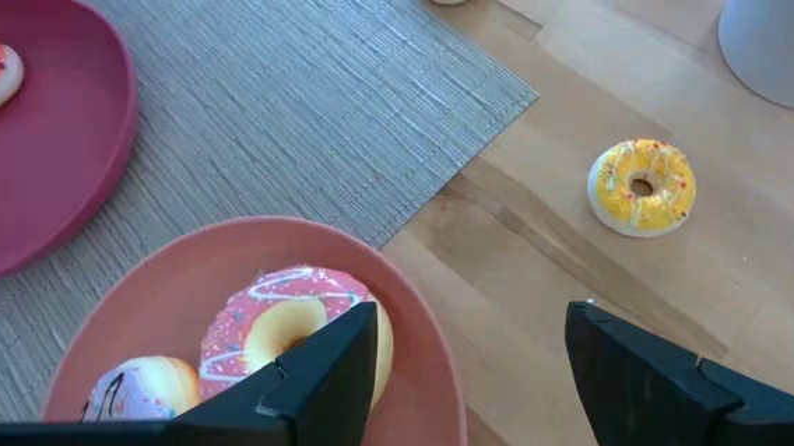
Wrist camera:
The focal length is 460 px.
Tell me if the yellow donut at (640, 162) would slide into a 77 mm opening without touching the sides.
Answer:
yes
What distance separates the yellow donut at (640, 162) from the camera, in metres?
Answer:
0.218 m
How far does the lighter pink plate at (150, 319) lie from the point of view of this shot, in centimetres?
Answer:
23.1 cm
